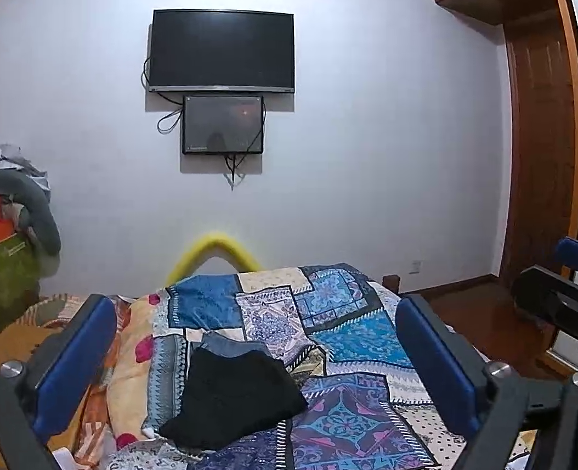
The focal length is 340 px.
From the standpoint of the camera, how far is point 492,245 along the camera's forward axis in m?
2.370

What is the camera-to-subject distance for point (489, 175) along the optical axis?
7.215ft

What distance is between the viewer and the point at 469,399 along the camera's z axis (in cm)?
9.2

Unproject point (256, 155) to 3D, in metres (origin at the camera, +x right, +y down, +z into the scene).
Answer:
(-0.165, -0.405, 1.688)

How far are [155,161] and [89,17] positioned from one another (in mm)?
895

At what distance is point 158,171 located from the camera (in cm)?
157.3

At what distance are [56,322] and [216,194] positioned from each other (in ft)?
3.365

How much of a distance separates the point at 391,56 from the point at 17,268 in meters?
2.346

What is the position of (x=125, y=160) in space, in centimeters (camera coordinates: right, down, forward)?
(-81.0, -36.2, 151.1)

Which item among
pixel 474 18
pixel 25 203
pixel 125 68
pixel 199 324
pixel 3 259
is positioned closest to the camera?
pixel 199 324

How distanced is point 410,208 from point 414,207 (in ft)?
0.102

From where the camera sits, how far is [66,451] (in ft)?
1.309

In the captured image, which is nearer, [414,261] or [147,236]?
[147,236]

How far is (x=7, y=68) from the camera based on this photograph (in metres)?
1.176

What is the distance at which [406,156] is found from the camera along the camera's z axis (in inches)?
76.35

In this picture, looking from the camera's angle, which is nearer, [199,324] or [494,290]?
[199,324]

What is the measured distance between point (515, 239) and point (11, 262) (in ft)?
10.327

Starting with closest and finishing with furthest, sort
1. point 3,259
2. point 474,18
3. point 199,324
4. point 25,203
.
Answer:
1. point 199,324
2. point 3,259
3. point 25,203
4. point 474,18

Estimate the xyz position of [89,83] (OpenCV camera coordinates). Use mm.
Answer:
(-1000, -749, 1356)

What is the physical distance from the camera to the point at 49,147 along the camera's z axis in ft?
4.491

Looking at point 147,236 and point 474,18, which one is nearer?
point 147,236

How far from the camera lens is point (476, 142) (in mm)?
2095

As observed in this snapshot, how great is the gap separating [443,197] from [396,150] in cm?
51.1
